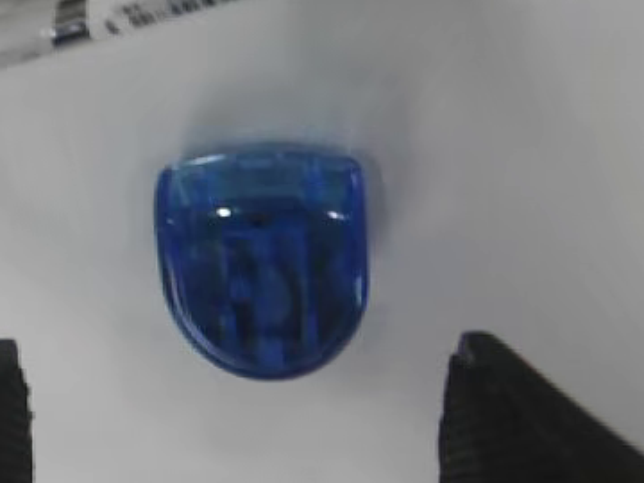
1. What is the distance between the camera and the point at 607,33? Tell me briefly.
The point at 607,33 sits about 0.148 m away.
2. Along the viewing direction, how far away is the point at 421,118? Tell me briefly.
Close to 0.155 m.
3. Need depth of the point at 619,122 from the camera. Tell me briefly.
Around 0.156 m.
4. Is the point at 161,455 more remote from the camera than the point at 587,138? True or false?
true
